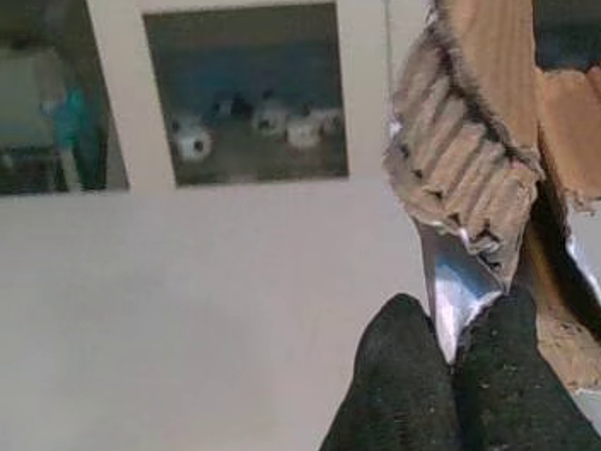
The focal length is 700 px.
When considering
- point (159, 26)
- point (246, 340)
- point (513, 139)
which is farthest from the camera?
point (159, 26)

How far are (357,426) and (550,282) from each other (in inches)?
2.93

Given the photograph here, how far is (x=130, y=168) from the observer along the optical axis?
0.955 m

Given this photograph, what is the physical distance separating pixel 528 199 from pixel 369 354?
40 mm

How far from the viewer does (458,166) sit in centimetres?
9.6

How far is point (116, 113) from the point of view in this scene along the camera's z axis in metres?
0.931

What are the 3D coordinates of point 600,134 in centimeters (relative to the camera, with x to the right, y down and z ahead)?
(7.4, -2.3, 16.6)

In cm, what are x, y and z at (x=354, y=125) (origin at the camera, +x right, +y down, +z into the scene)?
(7.2, -13.0, 92.2)

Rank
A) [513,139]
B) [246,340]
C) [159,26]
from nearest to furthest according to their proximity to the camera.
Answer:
[513,139] < [246,340] < [159,26]

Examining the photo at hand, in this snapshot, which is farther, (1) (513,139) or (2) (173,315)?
(2) (173,315)

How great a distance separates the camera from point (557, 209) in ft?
0.407

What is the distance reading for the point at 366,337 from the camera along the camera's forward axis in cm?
8.6

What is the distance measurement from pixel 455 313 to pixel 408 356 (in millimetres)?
18

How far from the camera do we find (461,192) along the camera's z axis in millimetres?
95

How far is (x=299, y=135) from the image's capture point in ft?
3.141

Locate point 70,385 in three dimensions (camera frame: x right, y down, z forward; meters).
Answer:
(-0.099, 0.070, 0.312)

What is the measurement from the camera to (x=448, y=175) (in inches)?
3.74

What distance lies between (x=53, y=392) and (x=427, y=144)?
260 millimetres

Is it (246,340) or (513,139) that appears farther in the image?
(246,340)

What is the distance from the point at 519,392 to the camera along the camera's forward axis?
0.068 meters

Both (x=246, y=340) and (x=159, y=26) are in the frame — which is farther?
(x=159, y=26)
